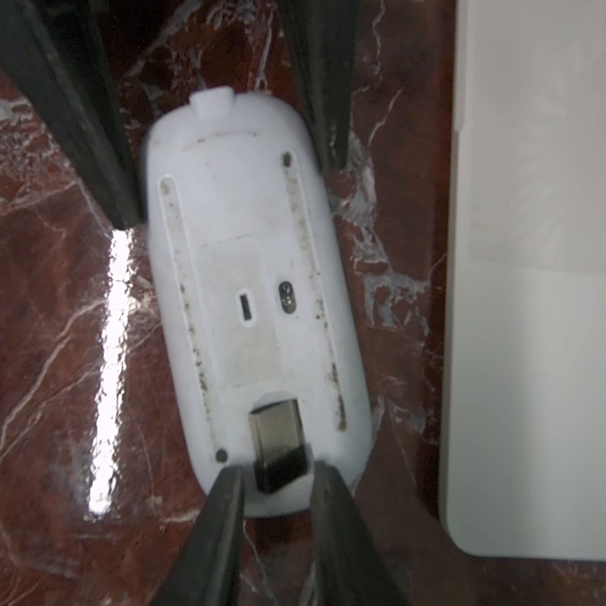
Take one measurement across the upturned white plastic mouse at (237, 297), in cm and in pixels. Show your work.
Physical span ≈ 5.2 cm
Edges: (160, 313), (344, 276)
Apparent span = √((344 - 160)² + (313 - 276)²) = 188 px
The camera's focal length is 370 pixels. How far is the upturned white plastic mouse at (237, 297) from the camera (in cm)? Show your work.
Distance = focal length × physical span / apparent span = 370 × 5.2 / 188 = 10.2 cm
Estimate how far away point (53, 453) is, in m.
0.115
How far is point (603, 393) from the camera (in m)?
0.120
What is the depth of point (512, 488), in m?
0.114
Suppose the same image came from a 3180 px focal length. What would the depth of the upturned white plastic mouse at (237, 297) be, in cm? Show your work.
Distance = focal length × physical span / apparent span = 3180 × 5.2 / 188 = 88.0 cm
